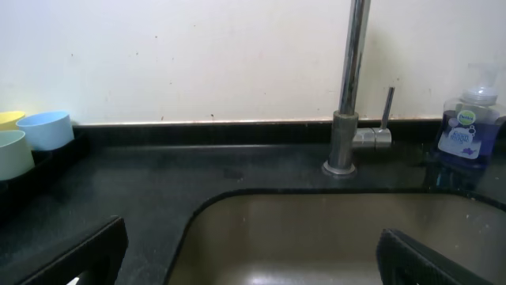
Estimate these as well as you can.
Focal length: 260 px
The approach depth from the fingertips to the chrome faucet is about 10.7 inches.
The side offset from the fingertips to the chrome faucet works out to 5.5 inches right.
